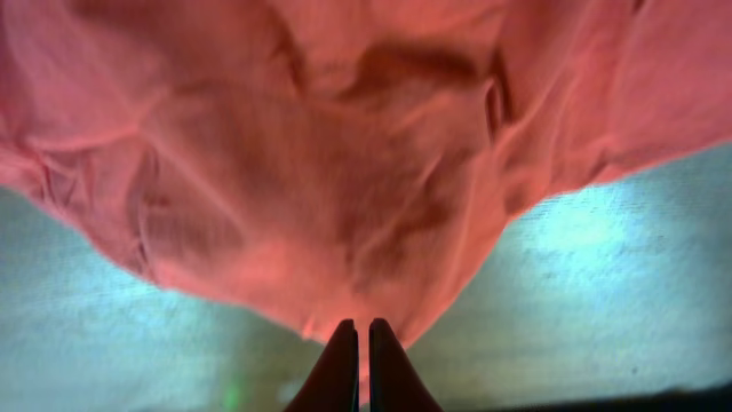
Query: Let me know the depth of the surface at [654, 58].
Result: 162 millimeters
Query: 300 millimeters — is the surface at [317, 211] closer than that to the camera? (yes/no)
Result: Yes
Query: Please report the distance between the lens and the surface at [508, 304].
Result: 226 millimeters
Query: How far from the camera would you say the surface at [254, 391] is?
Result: 260 millimeters
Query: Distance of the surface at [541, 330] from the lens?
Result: 236 millimeters
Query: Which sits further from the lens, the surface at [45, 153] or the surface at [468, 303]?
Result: The surface at [468, 303]
